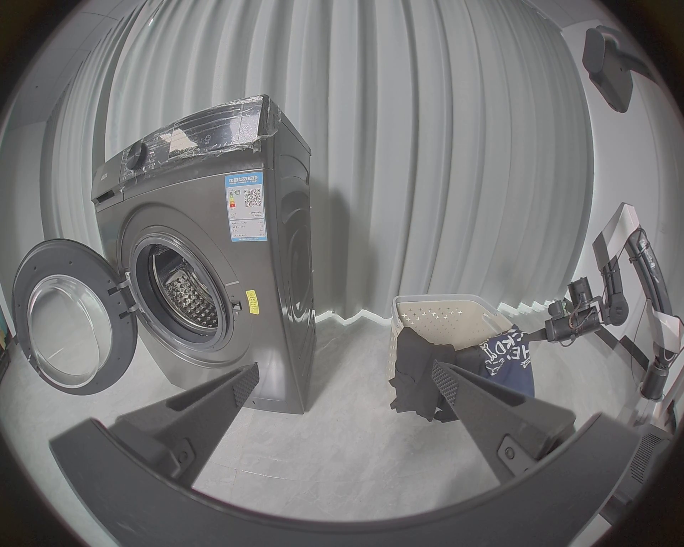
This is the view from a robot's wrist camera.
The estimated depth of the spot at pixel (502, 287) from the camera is 1000 millimeters.
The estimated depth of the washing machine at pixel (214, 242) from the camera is 294 millimeters.
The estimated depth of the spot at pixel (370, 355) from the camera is 817 millimeters.
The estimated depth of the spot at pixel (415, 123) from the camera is 637 millimeters.
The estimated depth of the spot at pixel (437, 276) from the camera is 1002 millimeters.
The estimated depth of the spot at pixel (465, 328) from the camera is 656 millimeters.
